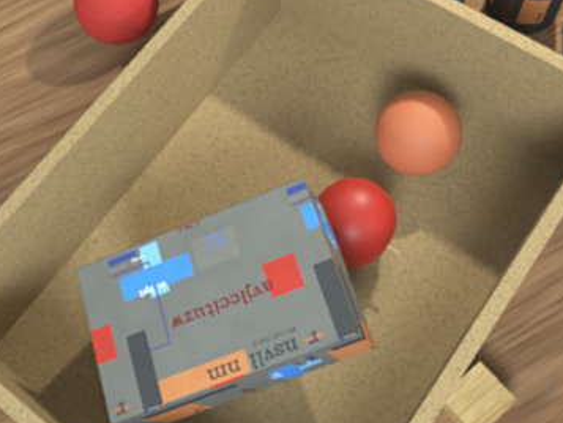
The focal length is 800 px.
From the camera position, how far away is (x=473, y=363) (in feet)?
1.948

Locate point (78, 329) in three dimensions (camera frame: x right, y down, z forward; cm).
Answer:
(-15.6, 9.0, 61.1)

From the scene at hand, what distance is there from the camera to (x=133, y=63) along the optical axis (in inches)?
22.01

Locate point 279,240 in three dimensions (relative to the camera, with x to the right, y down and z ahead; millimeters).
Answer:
(-1, 18, 497)

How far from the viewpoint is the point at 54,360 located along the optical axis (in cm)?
60.3

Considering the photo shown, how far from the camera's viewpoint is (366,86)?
677 mm

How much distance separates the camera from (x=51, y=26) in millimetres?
718

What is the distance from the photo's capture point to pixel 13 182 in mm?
662

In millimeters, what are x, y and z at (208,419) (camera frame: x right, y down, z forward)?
(-53, 149, 584)

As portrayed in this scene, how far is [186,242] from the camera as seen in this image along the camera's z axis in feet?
1.680

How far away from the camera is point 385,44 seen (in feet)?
2.140

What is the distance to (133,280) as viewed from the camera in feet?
1.685
